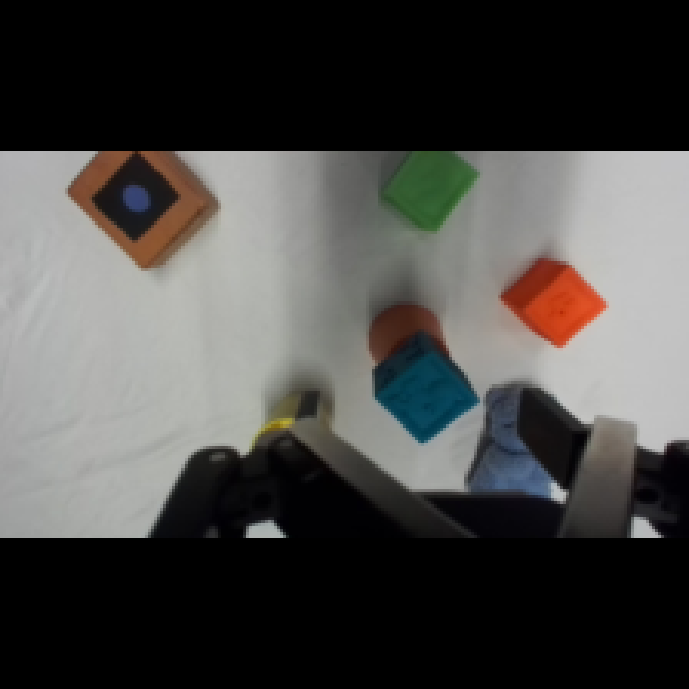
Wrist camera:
<question>Which side of the blue cube seen at (426, 389) needs a block so the wooden block seen at (143, 204) can't slide sideways into it, left or right, from the camera's view?</question>
<answer>Left.</answer>
<question>Would it be a mistake to describe the blue cube seen at (426, 389) as being to the left of the wooden block seen at (143, 204) in this photo?</question>
<answer>Yes.</answer>
<question>Which edge of the image, right or left, should be trimmed inward to remove the orange cube seen at (552, 302) while keeping the green cube seen at (429, 189)?</question>
<answer>Right.</answer>
<question>Sweeping your eyes across this photo in one direction, from which side, left or right, should you start so that the orange cube seen at (552, 302) is seen before the green cube seen at (429, 189)?</question>
<answer>Right.</answer>
